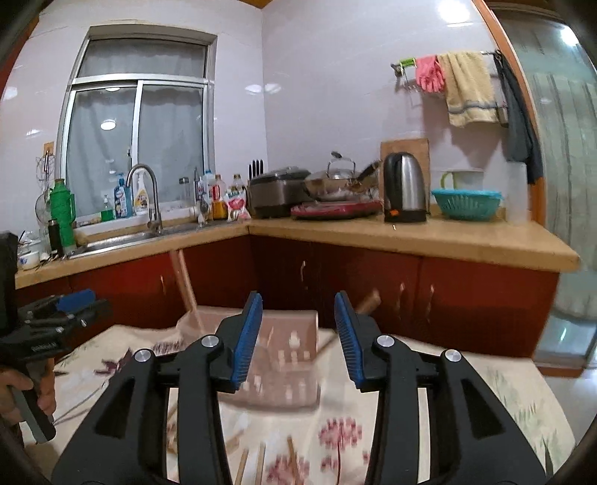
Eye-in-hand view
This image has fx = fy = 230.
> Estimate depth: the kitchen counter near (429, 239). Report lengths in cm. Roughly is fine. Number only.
46
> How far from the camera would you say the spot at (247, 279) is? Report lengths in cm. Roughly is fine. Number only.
102
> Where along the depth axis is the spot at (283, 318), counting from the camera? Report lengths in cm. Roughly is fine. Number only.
29
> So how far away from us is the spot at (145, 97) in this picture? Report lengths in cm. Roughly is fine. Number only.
113
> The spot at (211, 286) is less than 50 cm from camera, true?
No
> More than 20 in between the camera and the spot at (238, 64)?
Yes
